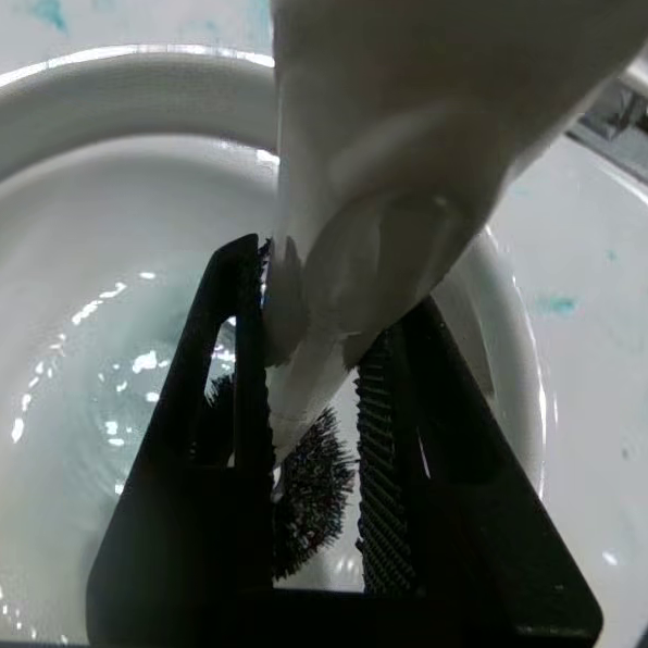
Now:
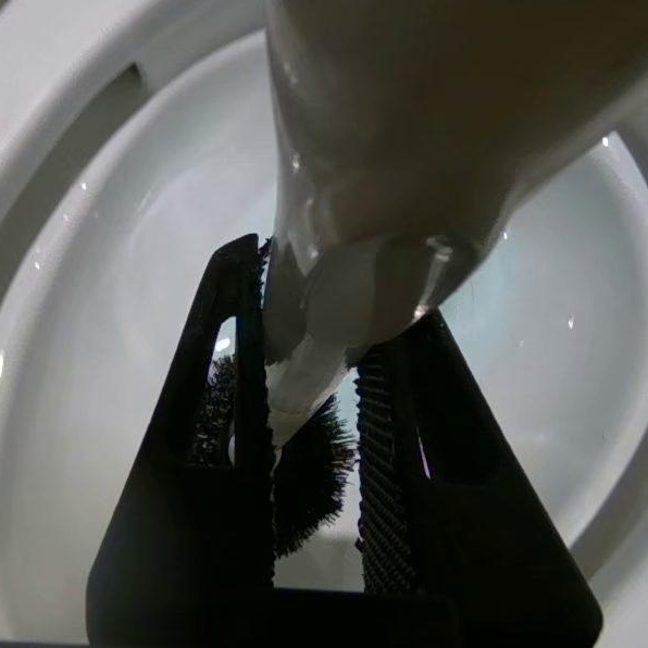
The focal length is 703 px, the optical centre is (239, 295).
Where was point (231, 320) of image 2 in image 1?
on the gripper
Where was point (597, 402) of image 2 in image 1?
hidden
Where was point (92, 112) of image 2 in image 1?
out of view
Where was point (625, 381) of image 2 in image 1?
hidden
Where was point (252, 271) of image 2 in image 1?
on the gripper
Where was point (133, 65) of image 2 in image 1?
out of view
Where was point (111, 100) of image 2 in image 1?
out of view
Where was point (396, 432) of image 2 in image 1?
on the gripper
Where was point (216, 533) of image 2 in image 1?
on the gripper
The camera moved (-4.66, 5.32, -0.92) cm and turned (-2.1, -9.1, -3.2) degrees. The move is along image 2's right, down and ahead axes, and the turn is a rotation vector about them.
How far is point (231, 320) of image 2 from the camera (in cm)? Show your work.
Match in image 1: it moves with the camera, so can't triangulate
Depth by eye ≈ 10.7 cm
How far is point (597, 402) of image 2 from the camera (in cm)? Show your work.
Match in image 1: hidden, so can't triangulate
Depth by eye ≈ 33.2 cm
